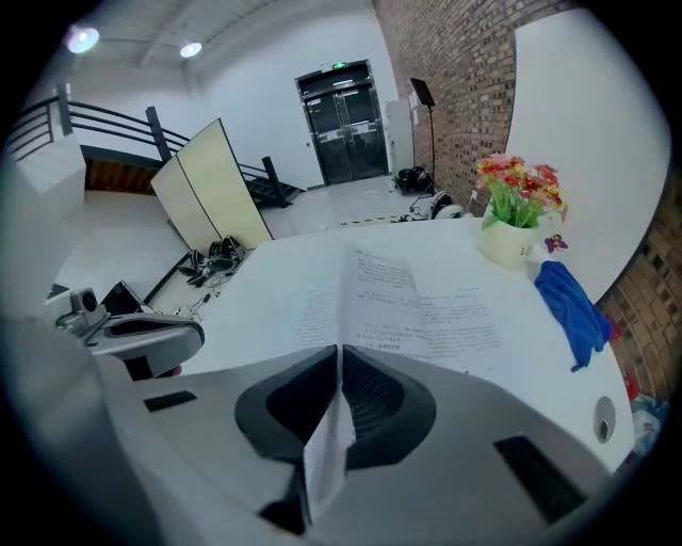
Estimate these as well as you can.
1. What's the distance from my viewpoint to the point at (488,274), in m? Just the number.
0.220
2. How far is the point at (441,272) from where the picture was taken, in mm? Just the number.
251
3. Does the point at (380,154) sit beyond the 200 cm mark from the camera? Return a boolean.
true
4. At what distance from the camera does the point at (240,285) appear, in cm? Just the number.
36.4
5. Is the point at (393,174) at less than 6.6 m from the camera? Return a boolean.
true
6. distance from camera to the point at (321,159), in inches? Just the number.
164.7
